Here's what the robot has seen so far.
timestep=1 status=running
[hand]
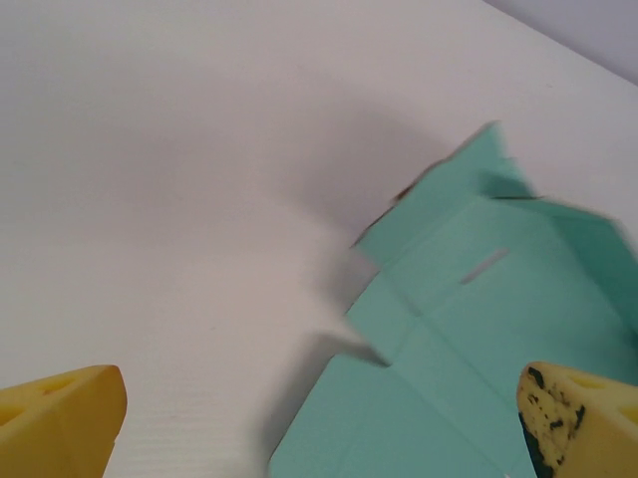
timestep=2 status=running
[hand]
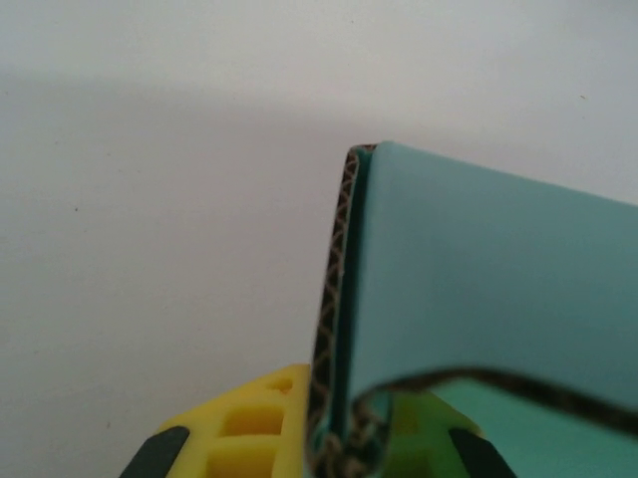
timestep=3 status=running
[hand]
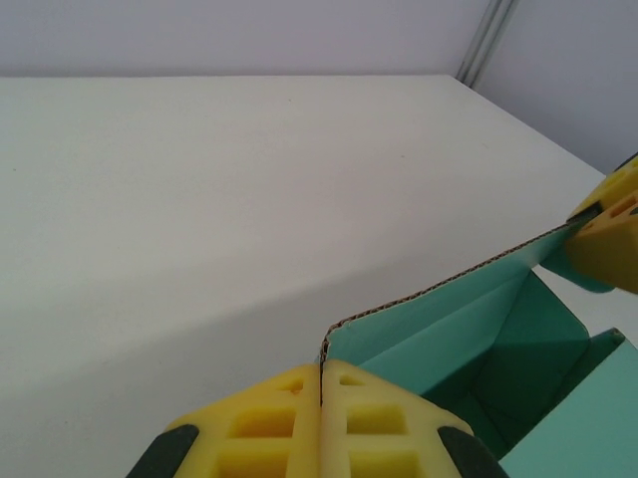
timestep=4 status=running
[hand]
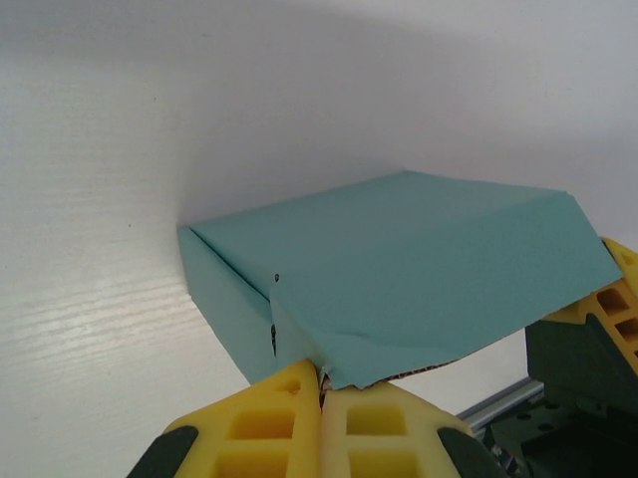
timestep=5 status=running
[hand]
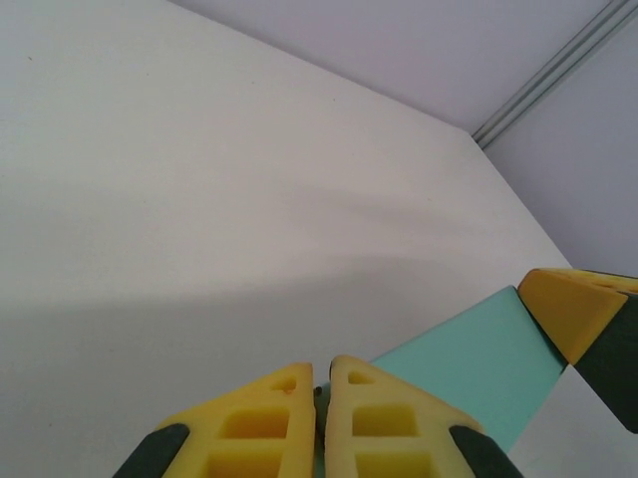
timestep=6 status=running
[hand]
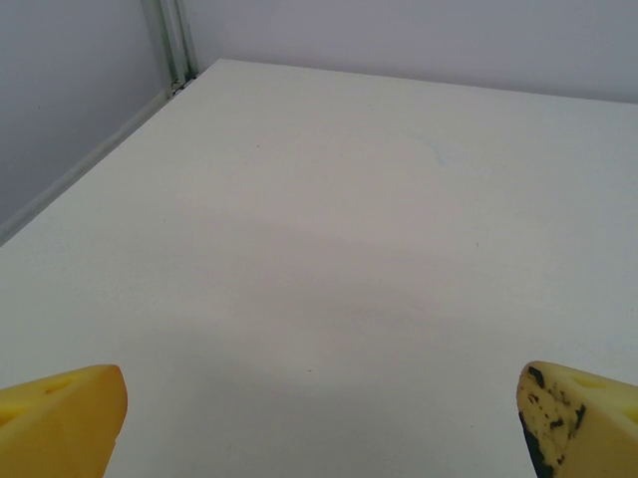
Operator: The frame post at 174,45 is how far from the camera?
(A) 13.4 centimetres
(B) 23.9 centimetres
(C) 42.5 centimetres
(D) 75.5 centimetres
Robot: (C)
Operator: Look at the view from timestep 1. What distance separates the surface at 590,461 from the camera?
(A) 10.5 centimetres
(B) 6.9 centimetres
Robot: (B)
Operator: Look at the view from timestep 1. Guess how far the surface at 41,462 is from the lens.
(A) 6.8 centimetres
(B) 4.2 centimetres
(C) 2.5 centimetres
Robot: (A)
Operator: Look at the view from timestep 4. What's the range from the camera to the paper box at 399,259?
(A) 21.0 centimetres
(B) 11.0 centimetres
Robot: (B)
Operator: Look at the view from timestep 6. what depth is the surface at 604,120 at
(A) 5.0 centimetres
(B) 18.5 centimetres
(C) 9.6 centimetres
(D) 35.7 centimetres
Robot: (D)
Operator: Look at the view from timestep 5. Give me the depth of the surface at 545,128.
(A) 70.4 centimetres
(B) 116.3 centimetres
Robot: (A)
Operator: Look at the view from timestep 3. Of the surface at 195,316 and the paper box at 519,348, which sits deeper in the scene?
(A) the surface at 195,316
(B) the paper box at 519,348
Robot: (A)
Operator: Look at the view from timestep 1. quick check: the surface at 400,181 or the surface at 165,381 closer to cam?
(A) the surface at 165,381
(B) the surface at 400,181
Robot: (A)
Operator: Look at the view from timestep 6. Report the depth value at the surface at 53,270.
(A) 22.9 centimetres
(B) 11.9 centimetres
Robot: (A)
